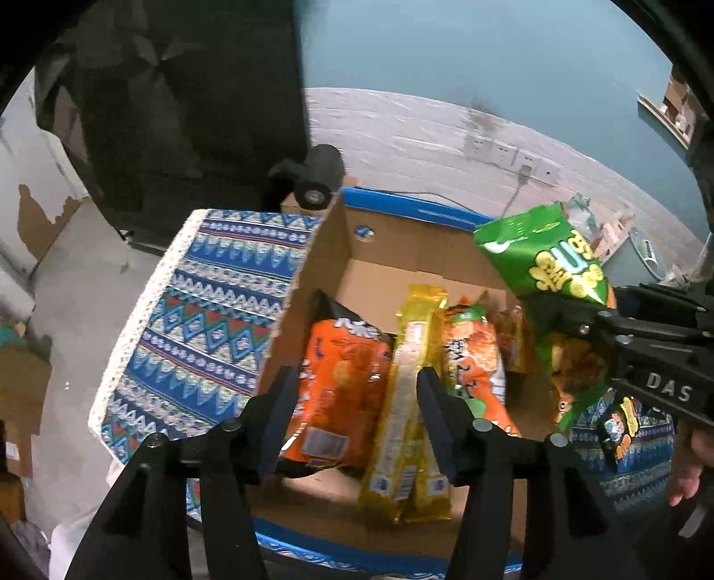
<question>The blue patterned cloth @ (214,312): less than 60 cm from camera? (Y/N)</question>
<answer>Y</answer>
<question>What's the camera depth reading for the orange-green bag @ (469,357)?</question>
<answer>approx. 21 cm</answer>
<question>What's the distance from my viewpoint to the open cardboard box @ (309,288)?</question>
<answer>approx. 23 cm</answer>
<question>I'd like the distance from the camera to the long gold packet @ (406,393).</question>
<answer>approx. 21 cm</answer>
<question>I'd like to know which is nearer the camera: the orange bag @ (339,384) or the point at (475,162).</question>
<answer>the orange bag @ (339,384)</answer>
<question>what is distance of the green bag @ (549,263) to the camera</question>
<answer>approx. 11 cm</answer>
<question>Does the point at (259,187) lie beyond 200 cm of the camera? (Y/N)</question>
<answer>N</answer>
